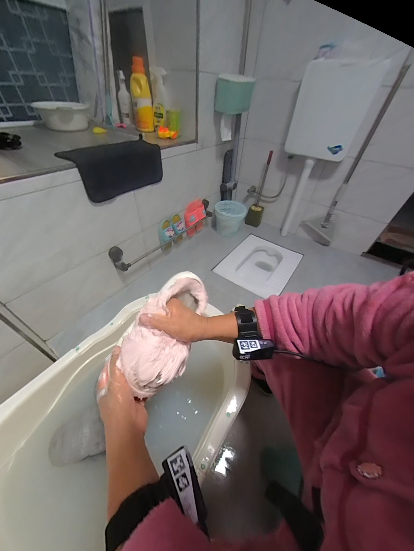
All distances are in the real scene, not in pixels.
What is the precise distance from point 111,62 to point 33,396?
5.112ft

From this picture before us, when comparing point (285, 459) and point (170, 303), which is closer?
point (170, 303)

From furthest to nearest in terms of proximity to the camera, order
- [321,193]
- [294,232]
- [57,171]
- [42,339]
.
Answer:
[294,232]
[321,193]
[42,339]
[57,171]

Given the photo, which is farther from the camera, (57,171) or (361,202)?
(361,202)

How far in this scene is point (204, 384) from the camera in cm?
66.8

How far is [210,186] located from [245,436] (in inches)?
53.69

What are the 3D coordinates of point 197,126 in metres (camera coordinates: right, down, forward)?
(-0.053, -0.823, 1.062)

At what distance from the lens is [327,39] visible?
0.866 m

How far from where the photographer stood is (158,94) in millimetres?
1003

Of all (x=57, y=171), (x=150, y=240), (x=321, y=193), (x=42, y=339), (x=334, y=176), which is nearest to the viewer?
(x=57, y=171)

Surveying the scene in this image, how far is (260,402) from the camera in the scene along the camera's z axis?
0.748 meters

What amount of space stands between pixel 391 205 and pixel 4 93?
2.197 m

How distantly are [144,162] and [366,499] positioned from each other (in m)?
1.078

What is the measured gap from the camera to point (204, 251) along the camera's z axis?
1460 mm

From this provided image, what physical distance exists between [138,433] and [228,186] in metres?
1.460

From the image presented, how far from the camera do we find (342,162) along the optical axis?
1149mm

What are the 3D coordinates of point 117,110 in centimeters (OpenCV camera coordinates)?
(-53.2, -97.8, 114.1)

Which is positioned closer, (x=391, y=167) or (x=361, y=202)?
(x=391, y=167)

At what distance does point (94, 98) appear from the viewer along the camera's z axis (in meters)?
1.054

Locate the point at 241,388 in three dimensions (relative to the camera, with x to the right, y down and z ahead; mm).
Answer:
(102, 336, 571)

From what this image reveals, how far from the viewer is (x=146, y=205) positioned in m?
0.957

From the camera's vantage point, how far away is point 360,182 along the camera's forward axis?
3.854ft

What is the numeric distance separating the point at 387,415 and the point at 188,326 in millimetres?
259
